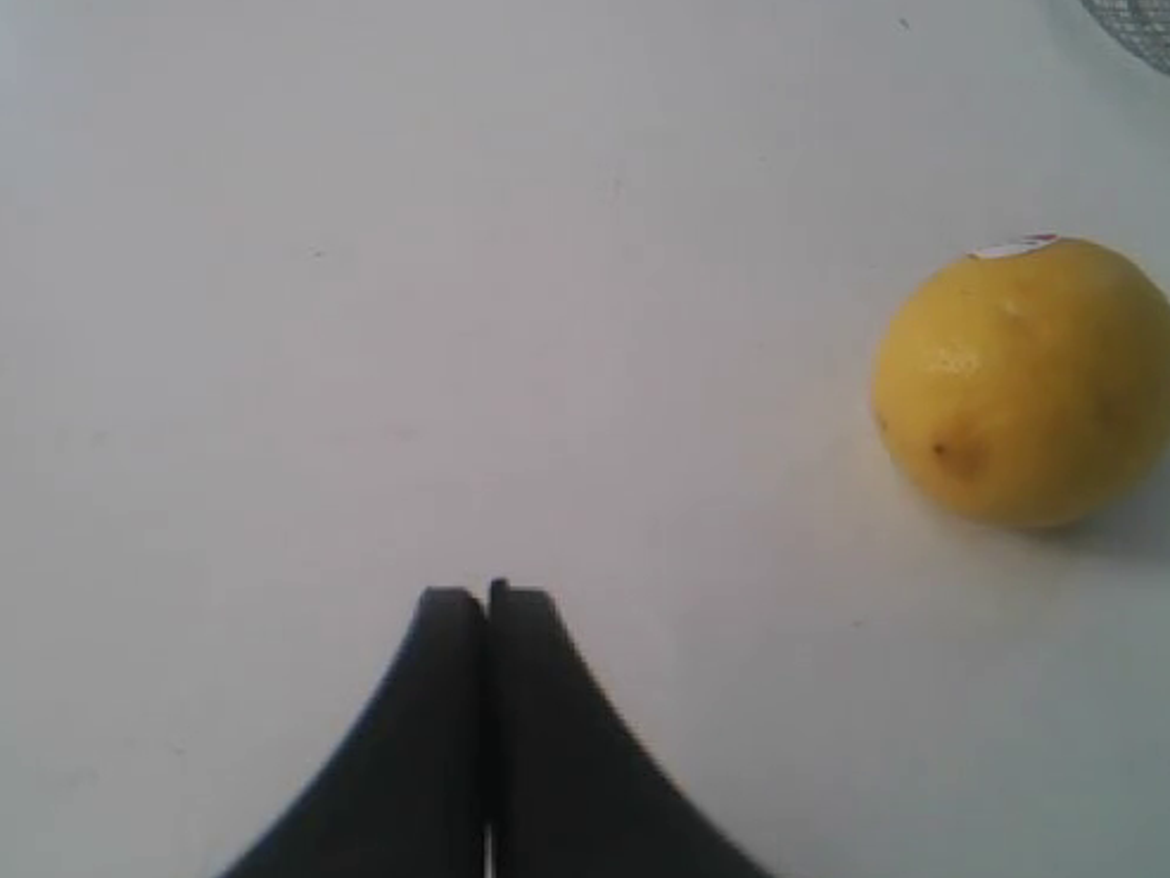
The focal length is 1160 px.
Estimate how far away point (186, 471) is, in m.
0.27
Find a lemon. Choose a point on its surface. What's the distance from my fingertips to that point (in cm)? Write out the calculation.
Where the fingertips would meet: at (484, 673), depth: about 12.0 cm
Lemon: at (1028, 373), depth: about 21.6 cm
Ahead = object depth - fingertip depth = 21.6 - 12.0 = 9.6 cm
Right of the fingertips: about 10.1 cm
Down from the fingertips: about -3.0 cm
Total distance = sqrt(ahead^2 + right^2 + down^2) = sqrt(9.6^2 + 10.1^2 + (-3.0)^2) = 14.3 cm
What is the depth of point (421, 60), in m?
0.38
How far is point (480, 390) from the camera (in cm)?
28.5
